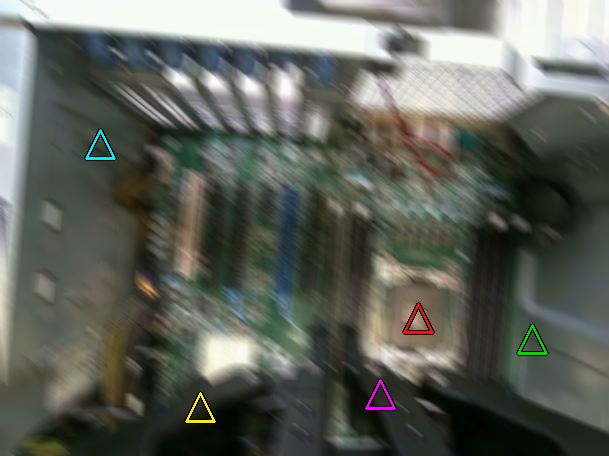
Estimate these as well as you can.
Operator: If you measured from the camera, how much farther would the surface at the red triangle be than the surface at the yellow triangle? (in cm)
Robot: 23.7 centimeters.
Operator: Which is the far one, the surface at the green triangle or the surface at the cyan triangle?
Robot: The surface at the green triangle.
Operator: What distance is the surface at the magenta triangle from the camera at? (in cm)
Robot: 9.4 centimeters.
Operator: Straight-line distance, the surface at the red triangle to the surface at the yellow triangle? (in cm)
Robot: 26.9 centimeters.
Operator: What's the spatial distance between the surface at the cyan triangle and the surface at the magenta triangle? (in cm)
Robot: 22.8 centimeters.
